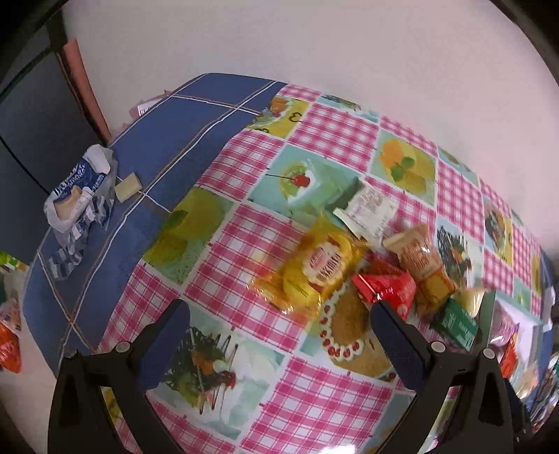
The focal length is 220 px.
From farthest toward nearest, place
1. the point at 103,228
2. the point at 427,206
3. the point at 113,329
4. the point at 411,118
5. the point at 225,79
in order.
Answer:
the point at 225,79
the point at 411,118
the point at 427,206
the point at 103,228
the point at 113,329

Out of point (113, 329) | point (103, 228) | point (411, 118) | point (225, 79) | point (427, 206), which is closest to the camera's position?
point (113, 329)

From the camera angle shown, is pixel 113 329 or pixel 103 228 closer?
pixel 113 329

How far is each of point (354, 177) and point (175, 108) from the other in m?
0.361

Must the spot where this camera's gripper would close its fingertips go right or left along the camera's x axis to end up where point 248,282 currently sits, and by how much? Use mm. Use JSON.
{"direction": "left", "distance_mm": 29}

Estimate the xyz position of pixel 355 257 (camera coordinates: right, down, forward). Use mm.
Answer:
(69, 16, 186)

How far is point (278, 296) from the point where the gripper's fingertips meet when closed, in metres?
0.040

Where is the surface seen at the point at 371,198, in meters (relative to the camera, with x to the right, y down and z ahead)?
(0.109, -0.049, 0.232)

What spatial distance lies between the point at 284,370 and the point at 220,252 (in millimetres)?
135

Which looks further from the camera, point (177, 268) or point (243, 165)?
point (243, 165)

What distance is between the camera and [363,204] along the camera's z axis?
228 mm

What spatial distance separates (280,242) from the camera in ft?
0.738

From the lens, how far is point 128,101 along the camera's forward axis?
56.4 cm

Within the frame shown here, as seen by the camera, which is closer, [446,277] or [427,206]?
[446,277]

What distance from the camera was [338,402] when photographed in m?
0.160

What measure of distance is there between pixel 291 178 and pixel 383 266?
0.150 meters

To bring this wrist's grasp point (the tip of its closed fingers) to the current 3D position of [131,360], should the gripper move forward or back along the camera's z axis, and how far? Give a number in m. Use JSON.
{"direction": "back", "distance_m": 0.075}

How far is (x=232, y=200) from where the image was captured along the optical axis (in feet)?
0.801

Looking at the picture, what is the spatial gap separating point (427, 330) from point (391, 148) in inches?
10.63

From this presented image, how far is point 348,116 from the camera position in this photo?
1.015ft

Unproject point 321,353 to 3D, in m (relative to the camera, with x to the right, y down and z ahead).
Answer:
(0.041, 0.108, 0.181)

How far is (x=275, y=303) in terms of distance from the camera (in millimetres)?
175

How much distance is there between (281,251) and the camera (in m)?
0.221

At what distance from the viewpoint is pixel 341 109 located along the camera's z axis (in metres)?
0.317

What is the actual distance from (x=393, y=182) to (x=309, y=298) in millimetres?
213

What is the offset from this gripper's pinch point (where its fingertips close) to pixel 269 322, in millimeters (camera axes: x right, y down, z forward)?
(-8, 43, 62)

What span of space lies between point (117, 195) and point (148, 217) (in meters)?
0.067
